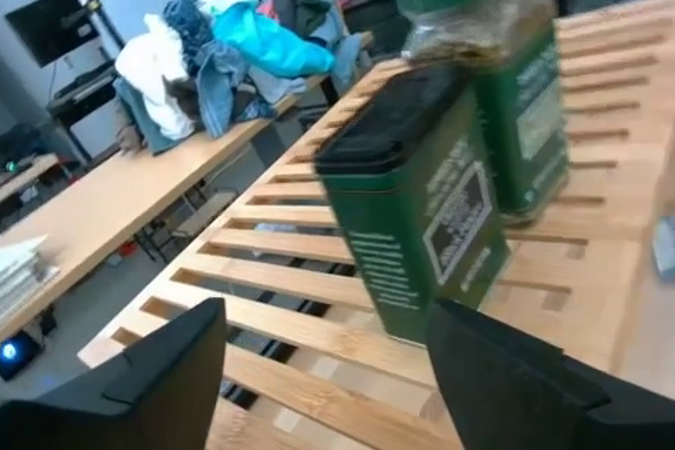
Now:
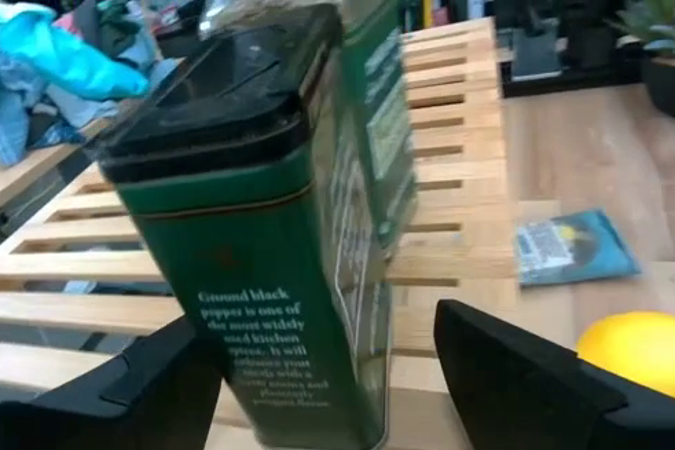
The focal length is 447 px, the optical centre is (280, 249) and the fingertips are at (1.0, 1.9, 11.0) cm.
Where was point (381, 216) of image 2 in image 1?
[524, 187]
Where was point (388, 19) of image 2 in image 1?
[543, 41]
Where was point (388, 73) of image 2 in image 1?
[540, 81]
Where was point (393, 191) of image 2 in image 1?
[540, 169]
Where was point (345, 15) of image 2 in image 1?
[504, 49]
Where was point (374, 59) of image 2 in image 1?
[527, 73]
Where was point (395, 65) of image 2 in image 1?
[549, 73]
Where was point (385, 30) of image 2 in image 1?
[539, 51]
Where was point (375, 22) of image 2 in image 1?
[532, 46]
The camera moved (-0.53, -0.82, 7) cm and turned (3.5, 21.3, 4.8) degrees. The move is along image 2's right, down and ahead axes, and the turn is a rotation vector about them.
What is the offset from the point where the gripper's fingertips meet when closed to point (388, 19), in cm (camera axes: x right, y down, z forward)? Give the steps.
In image 1: (543, 41)
Lens distortion: small
Without the rotation = (543, 41) rotated by (-3.5, -21.3, -4.8) degrees = (335, 84)
Shift in y = 84 − 19 = 65 px
Pixels from centre = 84 − 249 = -165 px
Depth = (focal length × move down − pixels from centre × move ahead) / shift = (447 × (-0.82) − (-165) × 7) / 65 = (-366.54 − (-1155)) / 65 = 788.46 / 65 = 12.1 cm
Right of the camera = (x − centre x) × depth / focal length = (388 − 280) × 12.1 / 447 = 2.9 cm
Down from the camera = (y − centre y) × depth / focal length = (19 − 249) × 12.1 / 447 = -6.2 cm
Offset = (right, down, depth) − fingertips = (2.9, -6.2, 12.1) − (1.0, 1.9, 11.0) = (1.9, -8.1, 1.1) cm
Would the fingertips close on that exact spot? no
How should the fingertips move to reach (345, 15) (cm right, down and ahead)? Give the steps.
In image 1: (504, 49)
Lens distortion: small
Without the rotation = (504, 49) rotated by (-3.5, -21.3, -4.8) degrees = (305, 89)
Shift in y = 89 − 15 = 74 px
Pixels from centre = 89 − 249 = -160 px
Depth = (focal length × move down − pixels from centre × move ahead) / shift = (447 × (-0.82) − (-160) × 7) / 74 = (-366.54 − (-1120)) / 74 = 753.46 / 74 = 10.2 cm
Right of the camera = (x − centre x) × depth / focal length = (345 − 280) × 10.2 / 447 = 1.5 cm
Down from the camera = (y − centre y) × depth / focal length = (15 − 249) × 10.2 / 447 = -5.3 cm
Offset = (right, down, depth) − fingertips = (1.5, -5.3, 10.2) − (1.0, 1.9, 11.0) = (0.5, -7.2, -0.8) cm
Would the fingertips close on that exact spot? no
